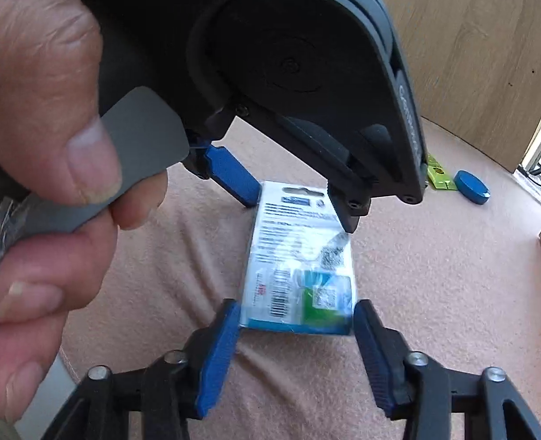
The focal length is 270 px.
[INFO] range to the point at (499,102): 32.6 cm
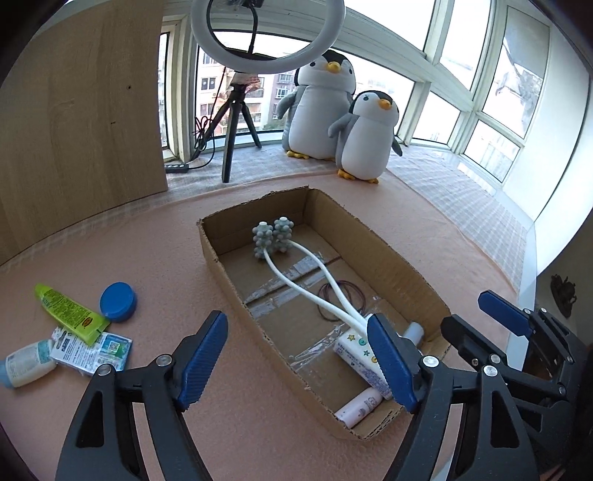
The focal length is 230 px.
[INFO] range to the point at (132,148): 27.7 cm
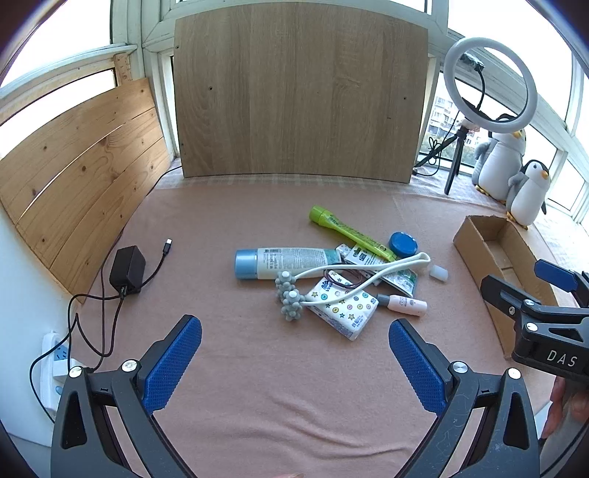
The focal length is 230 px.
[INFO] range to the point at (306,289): 29.1 cm
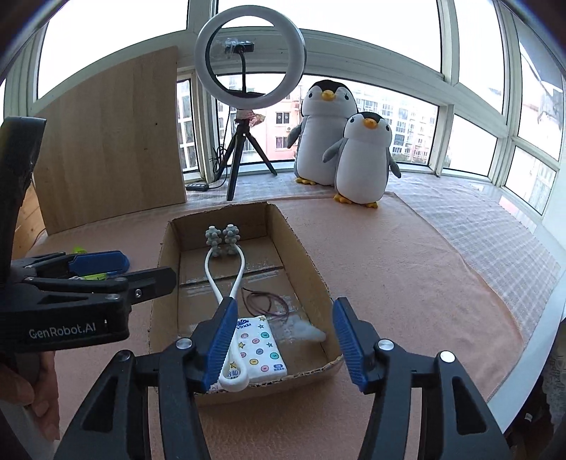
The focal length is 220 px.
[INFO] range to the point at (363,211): 44.8 cm
